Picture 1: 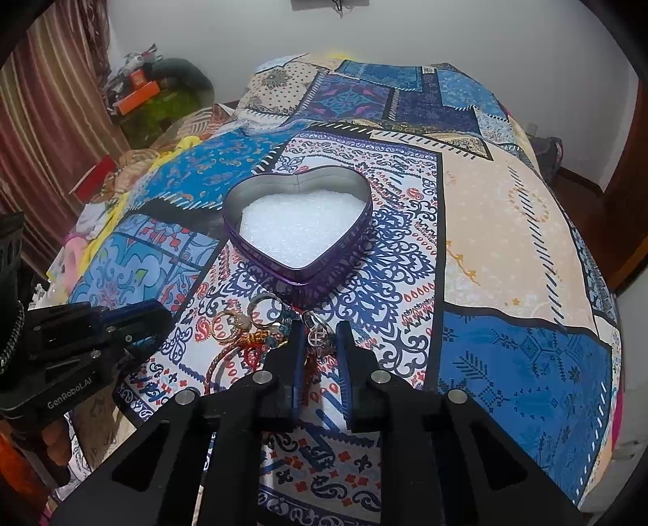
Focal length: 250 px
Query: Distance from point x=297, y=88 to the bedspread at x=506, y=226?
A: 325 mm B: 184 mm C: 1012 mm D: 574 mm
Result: D
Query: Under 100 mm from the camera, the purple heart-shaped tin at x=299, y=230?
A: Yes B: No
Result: B
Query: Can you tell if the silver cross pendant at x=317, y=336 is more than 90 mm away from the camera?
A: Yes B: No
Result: A
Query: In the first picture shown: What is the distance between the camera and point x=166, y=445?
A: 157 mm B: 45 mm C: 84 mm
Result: B
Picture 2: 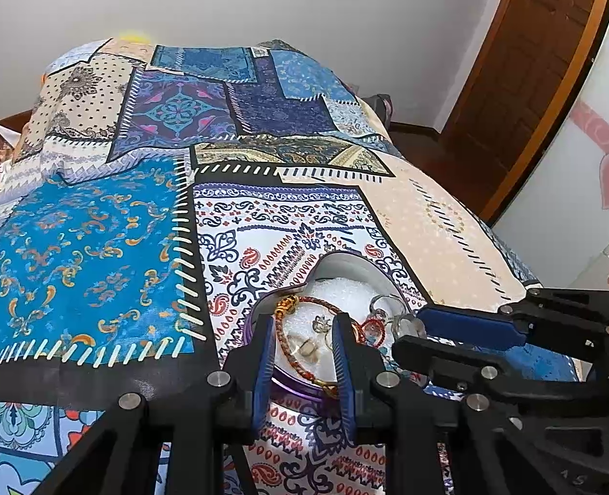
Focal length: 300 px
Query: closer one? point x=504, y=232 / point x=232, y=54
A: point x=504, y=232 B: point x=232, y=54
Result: B
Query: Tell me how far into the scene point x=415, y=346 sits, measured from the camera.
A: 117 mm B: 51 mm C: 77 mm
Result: A
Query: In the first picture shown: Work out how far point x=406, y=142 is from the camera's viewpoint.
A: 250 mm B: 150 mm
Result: A
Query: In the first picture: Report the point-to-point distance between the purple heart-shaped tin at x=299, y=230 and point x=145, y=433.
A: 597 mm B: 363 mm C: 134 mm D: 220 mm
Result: C
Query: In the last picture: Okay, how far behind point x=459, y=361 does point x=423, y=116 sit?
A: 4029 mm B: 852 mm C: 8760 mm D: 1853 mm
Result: D
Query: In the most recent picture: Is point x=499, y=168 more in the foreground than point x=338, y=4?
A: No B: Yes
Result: A
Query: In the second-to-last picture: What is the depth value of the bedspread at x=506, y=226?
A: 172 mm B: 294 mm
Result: A
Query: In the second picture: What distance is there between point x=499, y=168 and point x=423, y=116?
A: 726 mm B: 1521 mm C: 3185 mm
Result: A
